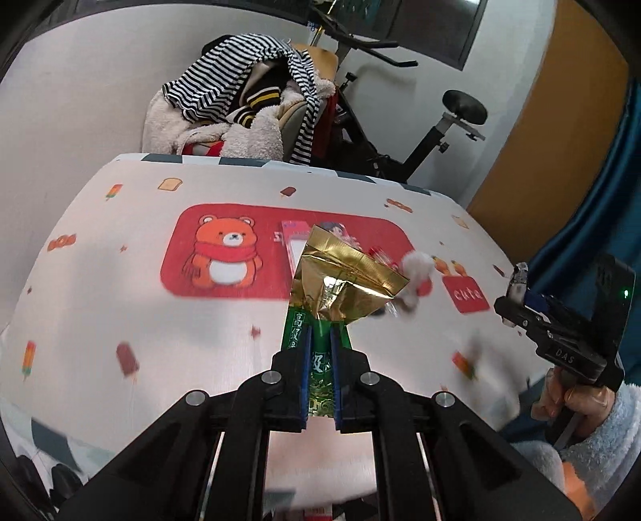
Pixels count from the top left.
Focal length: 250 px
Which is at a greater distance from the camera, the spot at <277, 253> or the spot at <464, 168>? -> spot at <464, 168>
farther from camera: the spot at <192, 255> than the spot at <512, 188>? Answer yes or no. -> no
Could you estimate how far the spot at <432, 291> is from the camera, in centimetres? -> 34.2
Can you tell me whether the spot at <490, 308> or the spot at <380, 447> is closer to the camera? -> spot at <380, 447>
